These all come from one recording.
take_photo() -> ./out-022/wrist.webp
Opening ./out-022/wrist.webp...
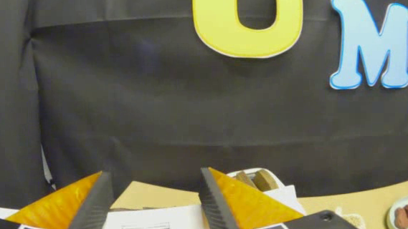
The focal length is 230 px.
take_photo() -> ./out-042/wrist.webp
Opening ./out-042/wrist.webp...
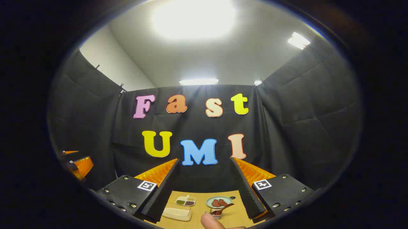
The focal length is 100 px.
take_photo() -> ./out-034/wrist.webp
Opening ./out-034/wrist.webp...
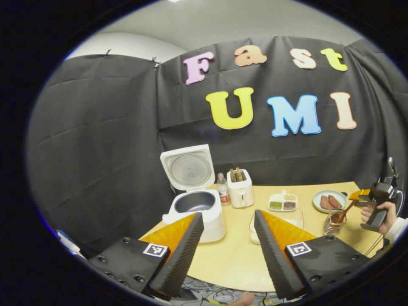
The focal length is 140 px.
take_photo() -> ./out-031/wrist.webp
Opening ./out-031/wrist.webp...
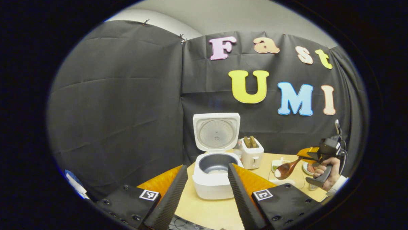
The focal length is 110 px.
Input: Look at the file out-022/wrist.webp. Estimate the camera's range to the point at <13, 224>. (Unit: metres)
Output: Maybe 0.059m.
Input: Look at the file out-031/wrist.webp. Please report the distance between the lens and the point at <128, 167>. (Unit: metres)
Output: It's roughly 0.608m from the lens.
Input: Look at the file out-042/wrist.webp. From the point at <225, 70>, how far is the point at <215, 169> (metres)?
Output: Around 2.651m.
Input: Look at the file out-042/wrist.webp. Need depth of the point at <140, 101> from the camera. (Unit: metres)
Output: I'd say 1.033m.
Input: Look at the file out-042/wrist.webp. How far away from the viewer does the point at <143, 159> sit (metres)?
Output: It's 0.851m away.
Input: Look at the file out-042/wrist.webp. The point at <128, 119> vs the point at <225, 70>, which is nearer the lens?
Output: the point at <128, 119>
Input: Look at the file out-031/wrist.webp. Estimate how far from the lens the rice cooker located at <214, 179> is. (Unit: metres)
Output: The rice cooker located at <214, 179> sits about 0.364m away.
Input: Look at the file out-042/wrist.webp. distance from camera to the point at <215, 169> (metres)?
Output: Looks like 0.879m.
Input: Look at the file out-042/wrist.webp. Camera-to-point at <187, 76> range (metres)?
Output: Its depth is about 2.784m.
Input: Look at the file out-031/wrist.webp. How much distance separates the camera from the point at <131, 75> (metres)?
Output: Its depth is about 0.655m.
